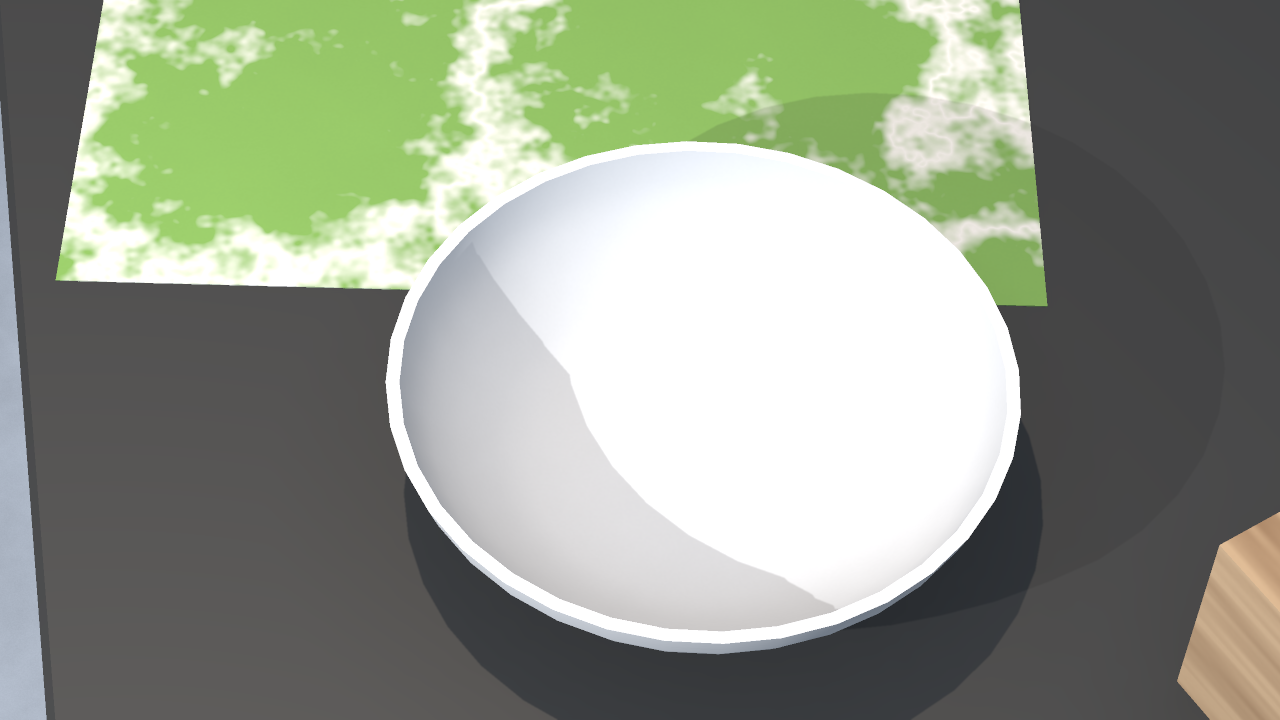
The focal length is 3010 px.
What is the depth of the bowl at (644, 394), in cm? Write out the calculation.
True span ≈ 13.8 cm
Edges: (386, 381), (1020, 413)
Span in the image = √((1020 - 386)² + (413 - 381)²) = 635 px
Depth = focal length · true span / span in the image = 3010 · 13.8 / 635 = 65.4 cm
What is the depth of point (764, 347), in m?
0.702
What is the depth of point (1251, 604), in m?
0.611
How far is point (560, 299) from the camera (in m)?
0.699
